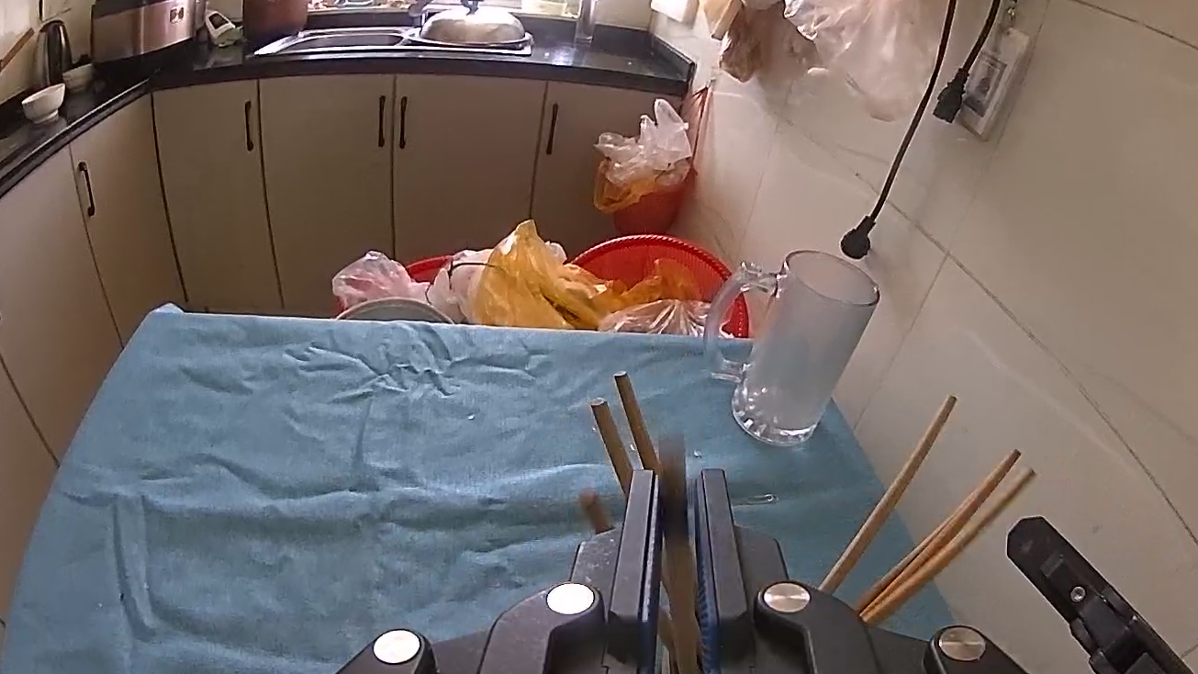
Scanning this image right to left, as in Arabic, would you reach the jug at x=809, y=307 after or before the centre?
before
Which way should the jug slide to reach the farther side edge of the photo, left or right?
left
